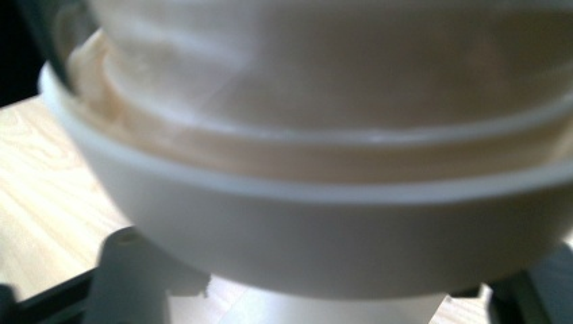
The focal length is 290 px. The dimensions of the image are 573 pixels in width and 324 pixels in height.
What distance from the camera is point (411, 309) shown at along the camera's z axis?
0.581ft

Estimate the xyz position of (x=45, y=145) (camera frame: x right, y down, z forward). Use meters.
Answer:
(-0.309, -0.021, 0.374)

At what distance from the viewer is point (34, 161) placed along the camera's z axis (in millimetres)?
345

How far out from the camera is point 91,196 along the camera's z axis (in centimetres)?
29.3

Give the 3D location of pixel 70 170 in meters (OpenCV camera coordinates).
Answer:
(-0.243, 0.010, 0.330)

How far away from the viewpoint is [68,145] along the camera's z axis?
1.224 ft

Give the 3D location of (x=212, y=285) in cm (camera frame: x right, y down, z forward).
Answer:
(-5.3, 9.0, 21.3)

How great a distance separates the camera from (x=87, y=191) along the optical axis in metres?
0.30

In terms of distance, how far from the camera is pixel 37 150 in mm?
362

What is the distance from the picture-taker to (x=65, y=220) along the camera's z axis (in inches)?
10.57

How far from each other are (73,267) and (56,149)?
0.683 feet

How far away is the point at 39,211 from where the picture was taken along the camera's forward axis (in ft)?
0.92

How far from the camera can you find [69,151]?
0.36 meters
